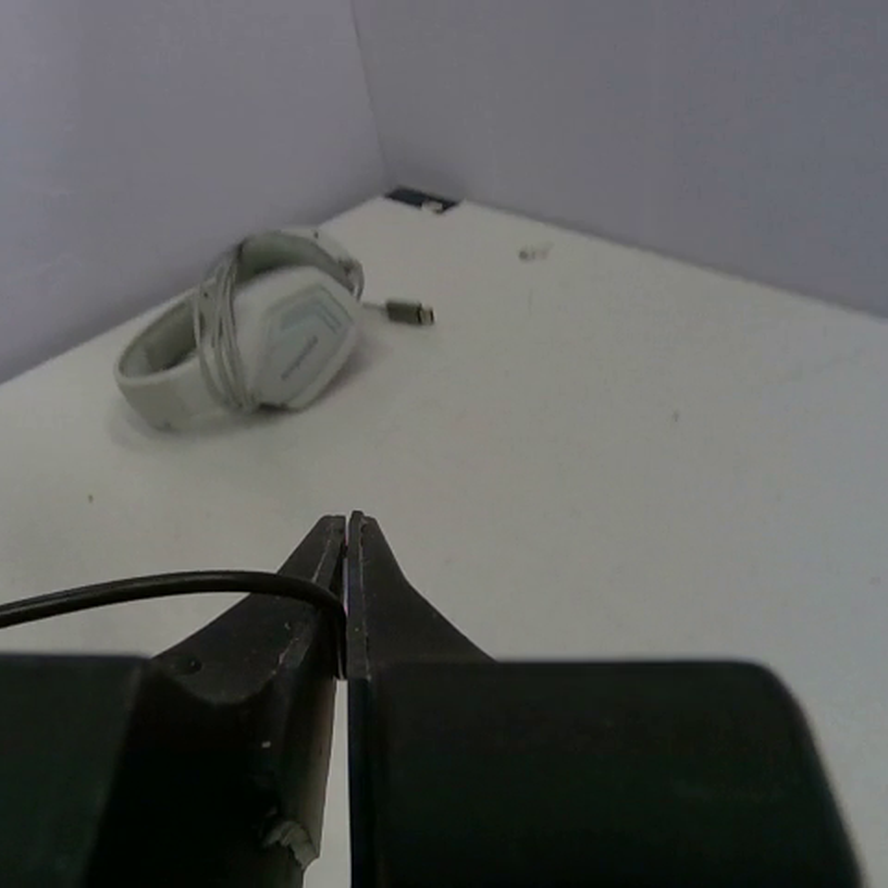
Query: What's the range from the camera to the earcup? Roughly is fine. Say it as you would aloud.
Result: Fifty-one centimetres
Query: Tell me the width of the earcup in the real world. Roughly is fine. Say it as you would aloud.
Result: Nine centimetres
